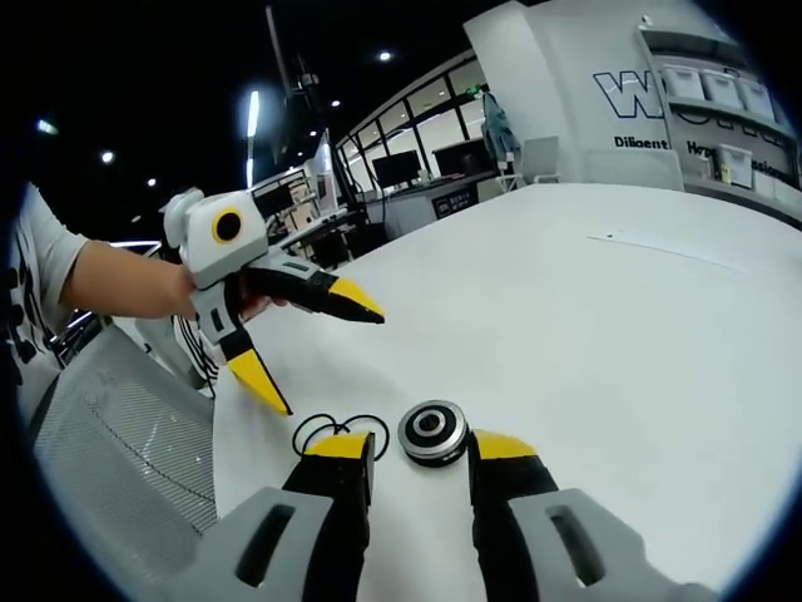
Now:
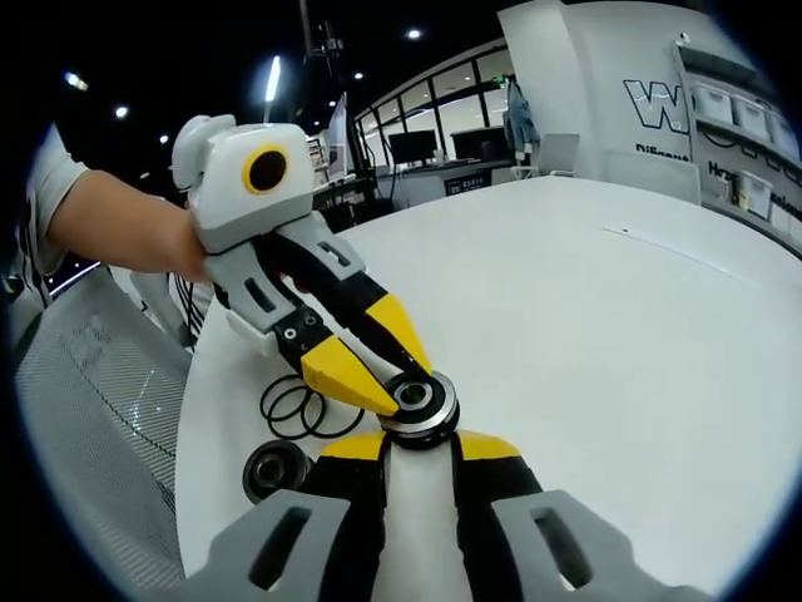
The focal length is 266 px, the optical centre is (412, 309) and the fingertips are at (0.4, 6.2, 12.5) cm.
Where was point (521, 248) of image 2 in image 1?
[512, 270]
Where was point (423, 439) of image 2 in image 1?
[440, 458]
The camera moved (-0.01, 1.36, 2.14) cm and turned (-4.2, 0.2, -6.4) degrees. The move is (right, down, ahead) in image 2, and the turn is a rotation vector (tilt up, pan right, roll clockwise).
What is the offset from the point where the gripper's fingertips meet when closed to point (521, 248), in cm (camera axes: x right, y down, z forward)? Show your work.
In image 1: (512, 270)
Lens distortion: too large to triangulate
Depth by eye ≈ 30.2 cm
Right of the camera ≈ 13.4 cm
Down from the camera ≈ -7.4 cm
From the fingertips = (right, down, depth) − fingertips = (13.4, -7.4, 30.2) − (0.4, 6.2, 12.5) = (13.0, -13.6, 17.7) cm
Is that point where the fingertips would close? no
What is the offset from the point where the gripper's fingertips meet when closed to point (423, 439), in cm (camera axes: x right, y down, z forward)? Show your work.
In image 1: (440, 458)
Lens distortion: too large to triangulate
Depth by eye ≈ 11.5 cm
Right of the camera ≈ 0.5 cm
Down from the camera ≈ 6.1 cm
From the fingertips = (right, down, depth) − fingertips = (0.5, 6.1, 11.5) − (0.4, 6.2, 12.5) = (0.1, -0.1, -1.0) cm
Is that point where the fingertips would close? yes
